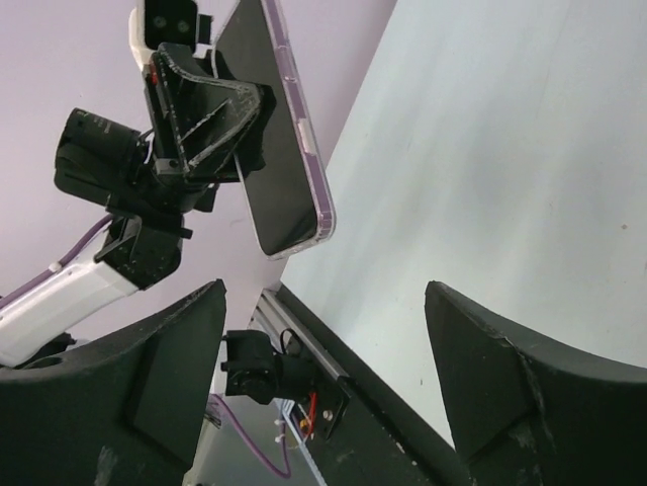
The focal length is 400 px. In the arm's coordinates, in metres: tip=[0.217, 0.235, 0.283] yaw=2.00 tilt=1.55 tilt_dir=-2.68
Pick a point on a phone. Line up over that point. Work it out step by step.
Phone: at (286, 186)
Where the gripper would land: (643, 402)
Offset right in the image ~ -0.031 m
Offset up in the image ~ 0.078 m
Image right, in the arm's axes = (cos(yaw), sin(yaw)) = (cos(2.00), sin(2.00)) = (-0.416, 0.909)
Image up, in the arm's axes = (-sin(yaw), cos(yaw)) = (-0.909, -0.416)
Move = offset right * image right + offset up * image up = -0.031 * (-0.416, 0.909) + 0.078 * (-0.909, -0.416) = (-0.058, -0.061) m
Goal = tip + move = (0.217, 0.235) + (-0.058, -0.061) = (0.159, 0.174) m
Length of the move = sqrt((-0.058)**2 + (-0.061)**2) = 0.084 m
Lined up before moving (within 0.02 m)? 0.084 >= 0.02, so no
